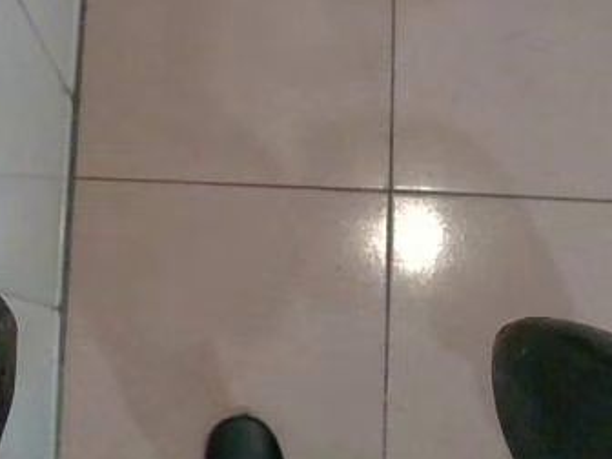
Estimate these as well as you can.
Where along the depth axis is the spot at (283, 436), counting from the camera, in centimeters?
64.5 centimetres
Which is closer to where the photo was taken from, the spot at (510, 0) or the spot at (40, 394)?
the spot at (40, 394)
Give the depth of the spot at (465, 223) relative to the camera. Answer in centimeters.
69.3 centimetres
